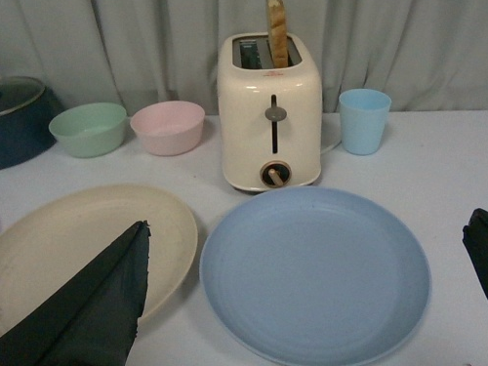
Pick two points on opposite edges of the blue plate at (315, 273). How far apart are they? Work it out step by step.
True size ≈ 21.9 cm
Opposite edges: (201, 276), (429, 276)
Size in the image = 429 − 201 = 228 px
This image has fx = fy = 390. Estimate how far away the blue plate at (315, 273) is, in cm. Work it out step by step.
Depth = focal length × true size ÷ size in the image = 390 × 21.9 ÷ 228 = 37.5 cm
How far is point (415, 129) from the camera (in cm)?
67.1
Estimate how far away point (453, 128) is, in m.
0.671
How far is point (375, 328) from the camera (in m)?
0.347
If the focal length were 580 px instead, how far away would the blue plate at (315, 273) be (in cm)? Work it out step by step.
Depth = focal length × true size ÷ size in the image = 580 × 21.9 ÷ 228 = 55.7 cm
